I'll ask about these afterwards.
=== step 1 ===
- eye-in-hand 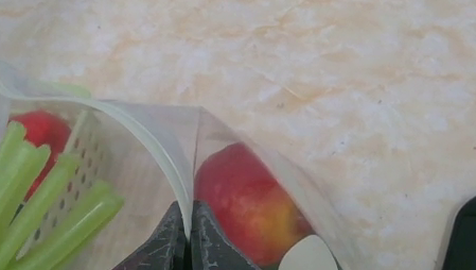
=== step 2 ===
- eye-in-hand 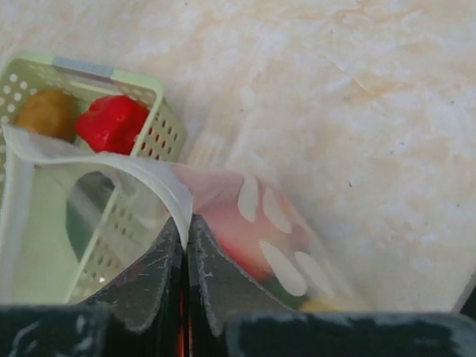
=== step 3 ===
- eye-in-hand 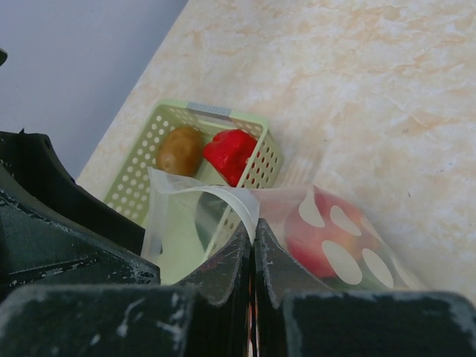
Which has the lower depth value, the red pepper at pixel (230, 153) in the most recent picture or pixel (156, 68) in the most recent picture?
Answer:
Between the red pepper at pixel (230, 153) in the most recent picture and pixel (156, 68) in the most recent picture, the one closer to the camera is the red pepper at pixel (230, 153) in the most recent picture.
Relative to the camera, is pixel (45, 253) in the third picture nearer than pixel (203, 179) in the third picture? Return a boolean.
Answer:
true
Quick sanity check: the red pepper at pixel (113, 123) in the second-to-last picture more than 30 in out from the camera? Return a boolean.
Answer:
false
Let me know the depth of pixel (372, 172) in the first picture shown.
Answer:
Pixel (372, 172) in the first picture shown sits 15.0 in from the camera.
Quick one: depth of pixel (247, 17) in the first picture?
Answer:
The distance from the camera to pixel (247, 17) in the first picture comes out to 19.3 in.
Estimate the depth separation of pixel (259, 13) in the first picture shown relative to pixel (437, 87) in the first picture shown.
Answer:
The additional distance from the camera to pixel (259, 13) in the first picture shown, beyond pixel (437, 87) in the first picture shown, is 2.9 in.
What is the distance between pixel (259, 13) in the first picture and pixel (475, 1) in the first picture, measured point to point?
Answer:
Measured point to point, pixel (259, 13) in the first picture and pixel (475, 1) in the first picture are 8.3 in apart.
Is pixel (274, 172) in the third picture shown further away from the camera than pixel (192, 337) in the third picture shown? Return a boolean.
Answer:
true
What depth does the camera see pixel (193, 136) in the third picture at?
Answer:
The photo places pixel (193, 136) in the third picture at a depth of 19.6 in.
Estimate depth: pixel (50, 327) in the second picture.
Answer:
The estimated depth of pixel (50, 327) in the second picture from the camera is 1.2 in.
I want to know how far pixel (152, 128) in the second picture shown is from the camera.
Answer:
Seen from the camera, pixel (152, 128) in the second picture shown lies at a depth of 15.1 in.
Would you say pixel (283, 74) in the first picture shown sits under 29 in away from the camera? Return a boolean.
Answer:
true
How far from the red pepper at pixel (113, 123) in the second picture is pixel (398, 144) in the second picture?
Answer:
The vector from pixel (398, 144) in the second picture to the red pepper at pixel (113, 123) in the second picture has a length of 10.0 in.
